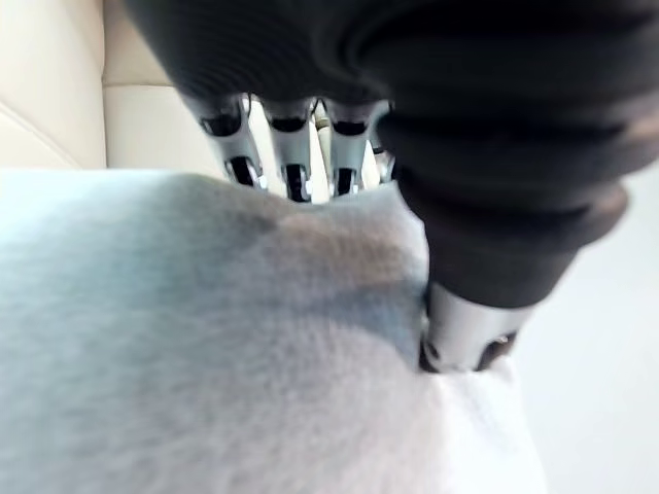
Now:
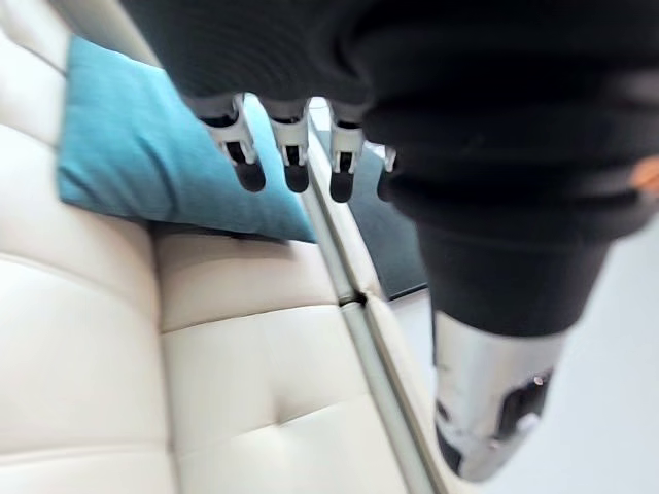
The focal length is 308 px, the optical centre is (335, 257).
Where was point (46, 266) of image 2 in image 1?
out of view
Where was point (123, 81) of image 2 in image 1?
out of view
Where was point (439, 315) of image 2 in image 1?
on the gripper
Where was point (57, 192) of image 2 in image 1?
out of view
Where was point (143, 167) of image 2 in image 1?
out of view
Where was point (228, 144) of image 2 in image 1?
on the gripper
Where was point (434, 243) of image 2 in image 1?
on the gripper
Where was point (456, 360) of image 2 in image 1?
on the gripper
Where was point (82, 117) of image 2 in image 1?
out of view
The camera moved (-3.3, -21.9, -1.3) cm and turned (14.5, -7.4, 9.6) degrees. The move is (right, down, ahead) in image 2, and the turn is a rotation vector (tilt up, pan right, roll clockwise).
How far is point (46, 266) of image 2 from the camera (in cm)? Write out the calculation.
Match in image 1: out of view, so can't triangulate
Depth by eye ≈ 33.4 cm
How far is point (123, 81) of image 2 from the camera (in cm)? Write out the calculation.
Match in image 1: out of view, so can't triangulate
Depth by eye ≈ 49.6 cm
